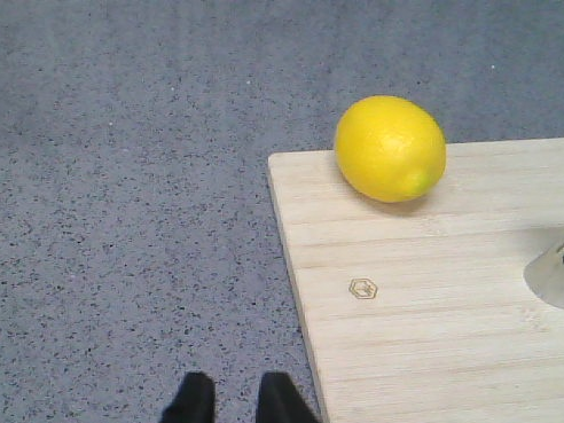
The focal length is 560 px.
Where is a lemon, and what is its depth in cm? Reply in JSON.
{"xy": [389, 142], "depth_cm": 35.8}
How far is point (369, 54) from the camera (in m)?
0.575
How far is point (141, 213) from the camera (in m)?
0.413
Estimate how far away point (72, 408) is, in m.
0.310
